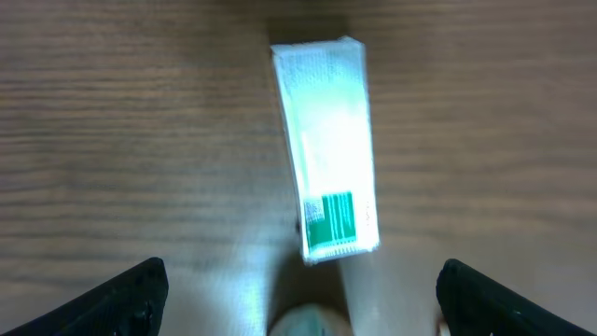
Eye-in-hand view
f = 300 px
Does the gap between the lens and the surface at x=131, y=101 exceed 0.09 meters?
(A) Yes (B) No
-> A
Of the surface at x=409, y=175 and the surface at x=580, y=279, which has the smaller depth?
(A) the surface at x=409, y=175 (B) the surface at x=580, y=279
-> A
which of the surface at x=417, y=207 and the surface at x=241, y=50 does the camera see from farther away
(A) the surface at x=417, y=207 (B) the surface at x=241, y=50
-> A
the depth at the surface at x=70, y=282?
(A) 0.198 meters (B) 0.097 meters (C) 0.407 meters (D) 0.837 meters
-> A
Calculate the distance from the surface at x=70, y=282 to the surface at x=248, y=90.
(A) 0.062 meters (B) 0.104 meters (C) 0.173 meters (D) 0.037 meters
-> C
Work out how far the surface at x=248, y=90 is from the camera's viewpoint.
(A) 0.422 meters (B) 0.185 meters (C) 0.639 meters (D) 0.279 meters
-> B
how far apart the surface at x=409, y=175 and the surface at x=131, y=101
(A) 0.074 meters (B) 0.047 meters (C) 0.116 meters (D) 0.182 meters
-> D
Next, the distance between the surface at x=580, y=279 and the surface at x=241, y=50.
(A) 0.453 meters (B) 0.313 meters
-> B
